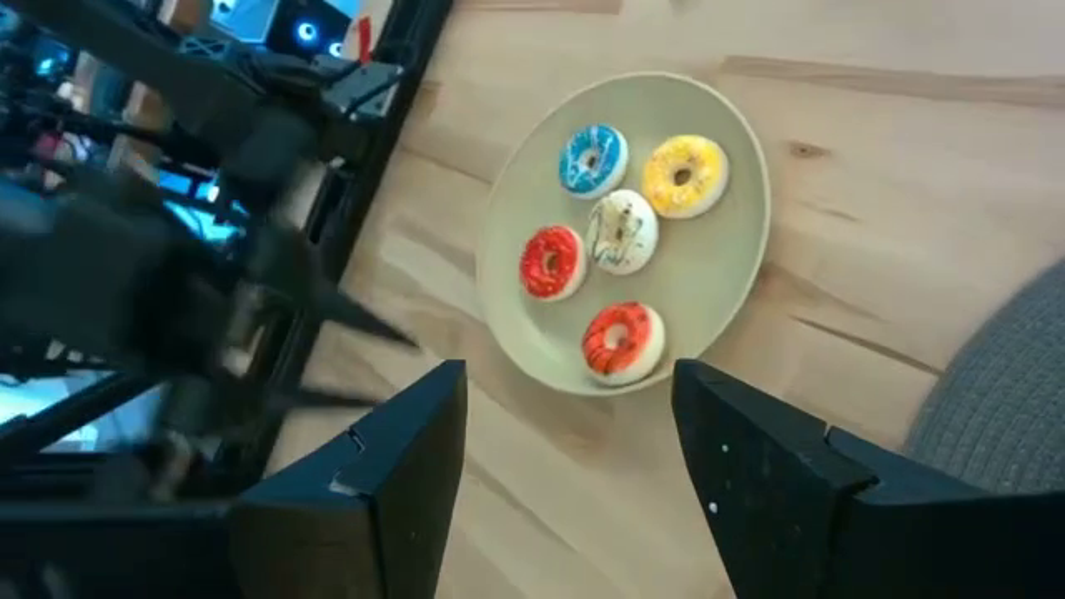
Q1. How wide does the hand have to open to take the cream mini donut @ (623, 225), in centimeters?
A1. Looks like 4.2 cm.

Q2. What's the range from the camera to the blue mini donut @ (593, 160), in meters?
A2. Roughly 0.347 m.

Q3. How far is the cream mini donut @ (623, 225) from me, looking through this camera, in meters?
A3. Looks like 0.316 m.

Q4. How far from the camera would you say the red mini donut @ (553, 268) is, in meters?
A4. The depth is 0.352 m.

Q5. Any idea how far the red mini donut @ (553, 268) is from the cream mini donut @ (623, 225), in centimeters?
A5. approx 5.8 cm

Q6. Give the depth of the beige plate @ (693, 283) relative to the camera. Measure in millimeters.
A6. Somewhere near 304 mm.

